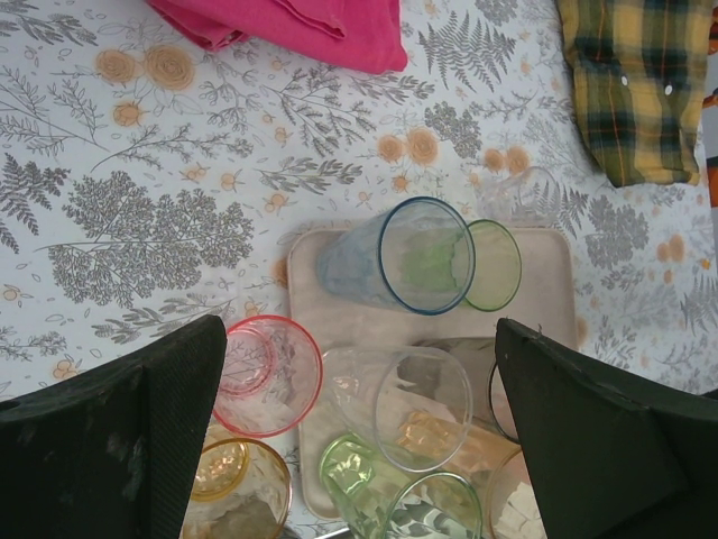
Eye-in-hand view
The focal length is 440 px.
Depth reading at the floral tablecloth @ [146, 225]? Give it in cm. 35.6
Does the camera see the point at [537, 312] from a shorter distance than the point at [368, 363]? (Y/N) N
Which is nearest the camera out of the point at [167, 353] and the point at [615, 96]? point at [167, 353]
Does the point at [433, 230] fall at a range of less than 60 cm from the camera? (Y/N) Y
